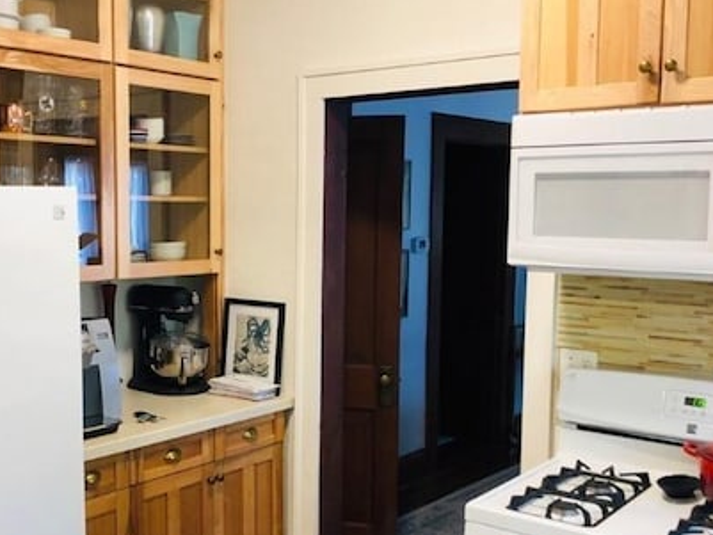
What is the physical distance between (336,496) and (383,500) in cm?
52

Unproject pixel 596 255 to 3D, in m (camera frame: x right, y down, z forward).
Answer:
(0.56, -0.03, 2.23)

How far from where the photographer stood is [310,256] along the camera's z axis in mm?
3336

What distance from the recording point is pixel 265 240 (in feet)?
11.3

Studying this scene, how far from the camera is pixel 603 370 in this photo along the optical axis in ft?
8.57

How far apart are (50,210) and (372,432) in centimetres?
207

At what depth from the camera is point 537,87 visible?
2.37 m

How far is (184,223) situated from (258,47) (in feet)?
2.35

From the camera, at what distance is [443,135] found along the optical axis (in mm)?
5141

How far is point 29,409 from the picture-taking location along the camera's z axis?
7.41 feet

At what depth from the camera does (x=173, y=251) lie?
3.41 meters

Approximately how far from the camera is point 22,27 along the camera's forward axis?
289cm

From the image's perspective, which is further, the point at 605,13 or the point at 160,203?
the point at 160,203

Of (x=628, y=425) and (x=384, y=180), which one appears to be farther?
(x=384, y=180)

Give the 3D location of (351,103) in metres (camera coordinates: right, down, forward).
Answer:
(-0.02, -0.59, 3.37)

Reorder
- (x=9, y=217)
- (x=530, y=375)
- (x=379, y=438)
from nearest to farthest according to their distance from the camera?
1. (x=9, y=217)
2. (x=530, y=375)
3. (x=379, y=438)

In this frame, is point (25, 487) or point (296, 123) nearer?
point (25, 487)

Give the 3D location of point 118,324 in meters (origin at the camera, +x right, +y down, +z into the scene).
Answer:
(-0.91, 0.22, 3.47)

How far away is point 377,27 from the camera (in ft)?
10.2

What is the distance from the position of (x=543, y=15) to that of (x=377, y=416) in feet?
6.83

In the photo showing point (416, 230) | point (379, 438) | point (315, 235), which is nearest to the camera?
point (315, 235)

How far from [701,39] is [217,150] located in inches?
74.9

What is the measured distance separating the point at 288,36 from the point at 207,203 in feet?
2.27
